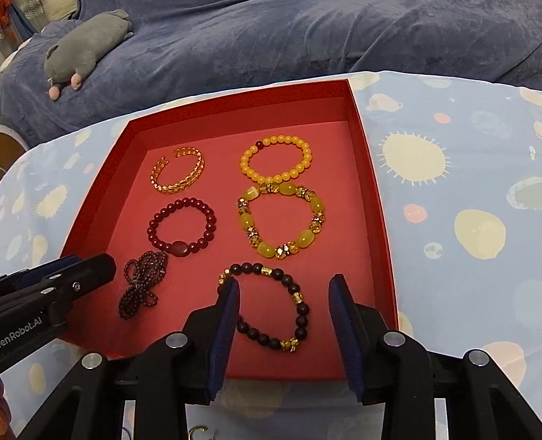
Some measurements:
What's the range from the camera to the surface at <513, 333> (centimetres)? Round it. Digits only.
13
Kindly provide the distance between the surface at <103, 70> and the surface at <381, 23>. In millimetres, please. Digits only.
879
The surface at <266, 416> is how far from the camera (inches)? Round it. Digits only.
6
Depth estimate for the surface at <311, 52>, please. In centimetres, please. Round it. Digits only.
65
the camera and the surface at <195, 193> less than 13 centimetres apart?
no
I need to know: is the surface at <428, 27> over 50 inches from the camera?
no
